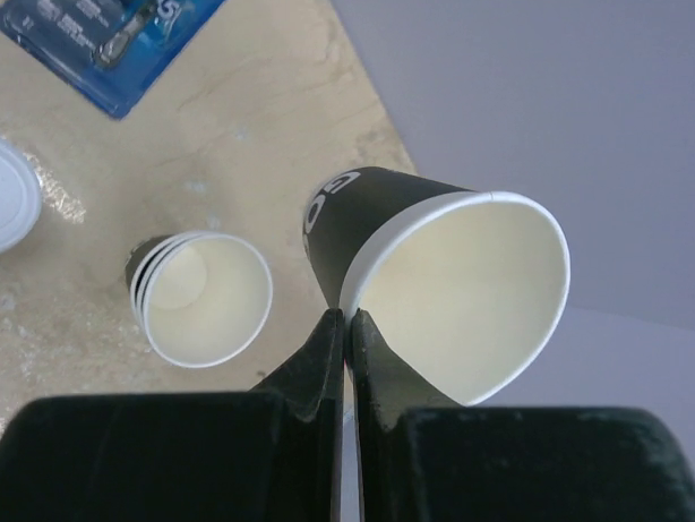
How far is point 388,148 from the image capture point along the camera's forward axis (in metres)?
0.562

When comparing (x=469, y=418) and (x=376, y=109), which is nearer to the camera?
(x=469, y=418)

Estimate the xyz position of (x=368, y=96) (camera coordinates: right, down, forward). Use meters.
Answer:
(0.025, -0.197, 0.534)

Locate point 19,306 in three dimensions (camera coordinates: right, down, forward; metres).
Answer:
(-0.260, 0.036, 0.352)

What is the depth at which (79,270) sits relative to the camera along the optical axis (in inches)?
14.74

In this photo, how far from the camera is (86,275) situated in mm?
378

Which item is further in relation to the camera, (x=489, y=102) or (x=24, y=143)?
(x=489, y=102)

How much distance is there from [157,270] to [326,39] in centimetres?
34.0

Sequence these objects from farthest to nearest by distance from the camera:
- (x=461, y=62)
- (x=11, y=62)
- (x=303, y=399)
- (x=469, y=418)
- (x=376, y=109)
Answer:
1. (x=376, y=109)
2. (x=461, y=62)
3. (x=11, y=62)
4. (x=303, y=399)
5. (x=469, y=418)

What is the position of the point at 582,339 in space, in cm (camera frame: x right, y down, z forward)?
(28.8, 9.6, 53.8)

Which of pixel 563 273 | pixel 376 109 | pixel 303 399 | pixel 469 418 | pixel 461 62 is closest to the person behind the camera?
pixel 469 418

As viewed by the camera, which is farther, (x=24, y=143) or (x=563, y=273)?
(x=24, y=143)

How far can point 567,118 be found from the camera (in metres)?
0.404

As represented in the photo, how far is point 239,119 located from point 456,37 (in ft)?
0.736

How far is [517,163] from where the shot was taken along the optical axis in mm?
480

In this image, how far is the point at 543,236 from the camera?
16.3 cm

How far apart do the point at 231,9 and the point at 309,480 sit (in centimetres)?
46.8

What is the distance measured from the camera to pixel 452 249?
0.606 feet

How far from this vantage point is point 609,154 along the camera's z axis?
0.402 meters

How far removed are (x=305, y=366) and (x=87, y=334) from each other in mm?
364

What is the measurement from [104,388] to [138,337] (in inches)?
2.04

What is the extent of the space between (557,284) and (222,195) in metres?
0.346

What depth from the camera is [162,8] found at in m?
0.366
